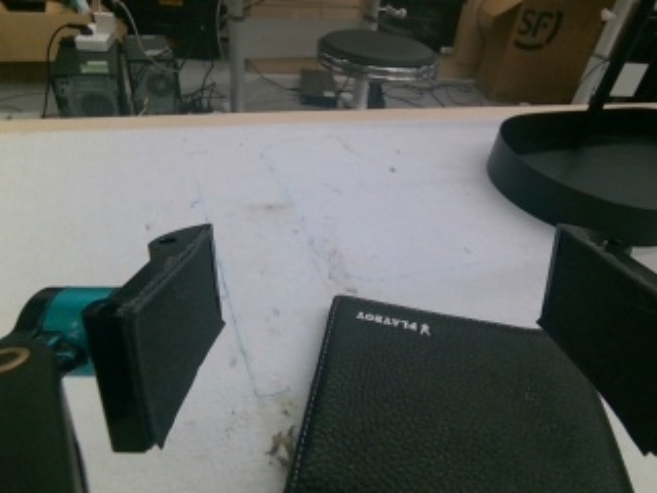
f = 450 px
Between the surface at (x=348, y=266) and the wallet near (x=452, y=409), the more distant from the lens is the surface at (x=348, y=266).
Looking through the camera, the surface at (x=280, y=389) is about 0.182 meters away.
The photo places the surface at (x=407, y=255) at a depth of 0.261 meters.
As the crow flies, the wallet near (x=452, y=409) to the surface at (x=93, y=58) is 1.561 meters.
